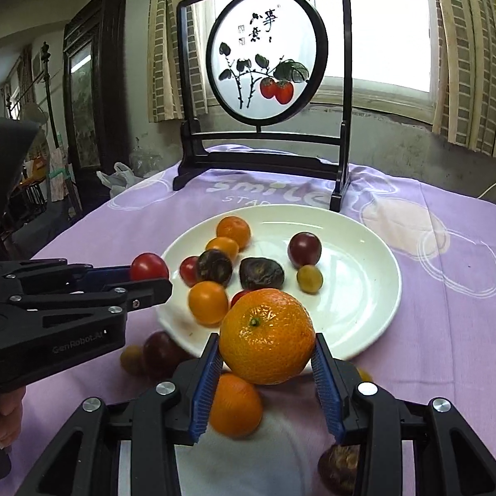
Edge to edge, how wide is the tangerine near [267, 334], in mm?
41
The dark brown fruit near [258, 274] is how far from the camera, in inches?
10
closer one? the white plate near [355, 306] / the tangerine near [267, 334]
tangerine
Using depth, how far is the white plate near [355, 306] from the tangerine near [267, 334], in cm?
16
